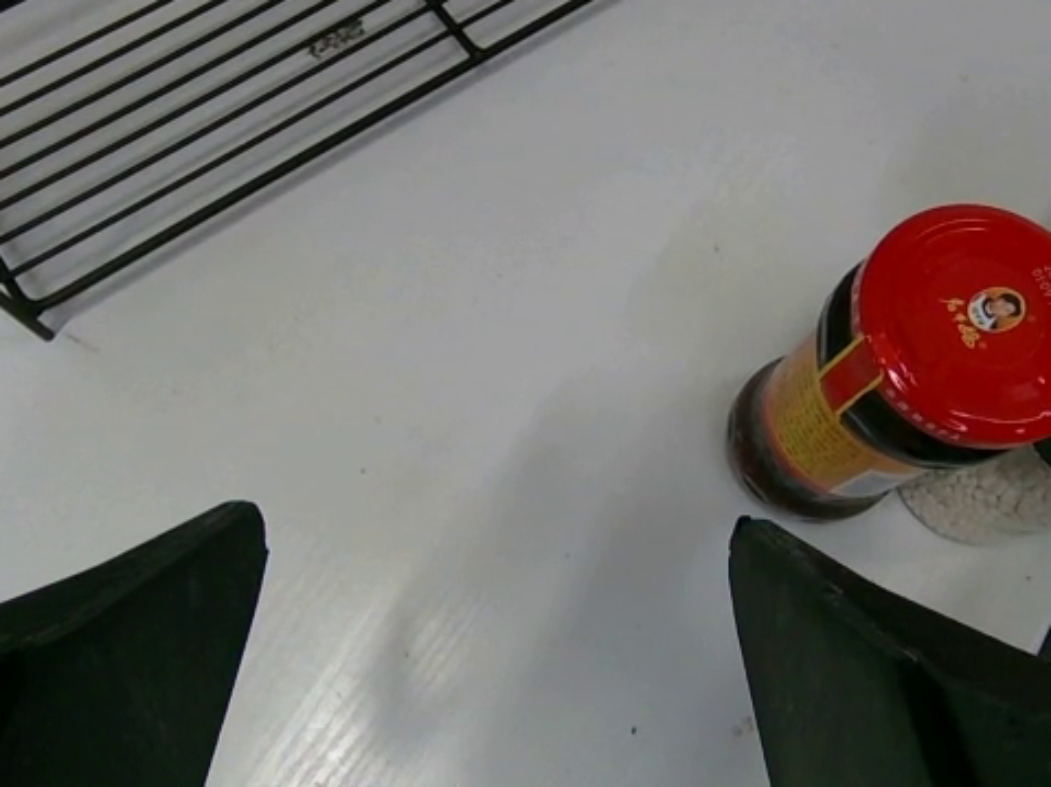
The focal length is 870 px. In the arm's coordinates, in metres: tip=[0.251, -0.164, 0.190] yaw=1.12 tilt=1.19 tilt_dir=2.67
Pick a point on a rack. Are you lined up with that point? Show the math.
Rack: at (75, 112)
Where the gripper would land, going straight down: (492, 625)
Offset right in the picture: about -0.183 m
Offset up in the picture: about 0.213 m
Picture right, in the arm's axes = (cos(yaw), sin(yaw)) = (cos(1.12), sin(1.12)) = (0.436, 0.900)
Picture up, in the arm's axes = (-sin(yaw), cos(yaw)) = (-0.900, 0.436)
Move = offset right * picture right + offset up * picture up = -0.183 * (0.436, 0.900) + 0.213 * (-0.900, 0.436) = (-0.271, -0.072) m
Goal = tip + move = (0.251, -0.164) + (-0.271, -0.072) = (-0.020, -0.236) m
Distance to move = sqrt((-0.271)^2 + (-0.072)^2) = 0.280 m
Lined up (within 0.02 m)? 0.280 >= 0.02, so no
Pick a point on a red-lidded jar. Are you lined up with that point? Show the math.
Red-lidded jar: at (957, 349)
Where the gripper would land, going straight down: (492, 625)
Offset right in the picture: about 0.115 m
Offset up in the picture: about 0.056 m
Picture right, in the arm's axes = (cos(yaw), sin(yaw)) = (cos(1.12), sin(1.12)) = (0.436, 0.900)
Picture up, in the arm's axes = (-sin(yaw), cos(yaw)) = (-0.900, 0.436)
Move = offset right * picture right + offset up * picture up = 0.115 * (0.436, 0.900) + 0.056 * (-0.900, 0.436) = (0.000, 0.128) m
Goal = tip + move = (0.251, -0.164) + (0.000, 0.128) = (0.251, -0.036) m
Distance to move = sqrt(0.000^2 + 0.128^2) = 0.128 m
Lined up (within 0.02 m)? 0.128 >= 0.02, so no
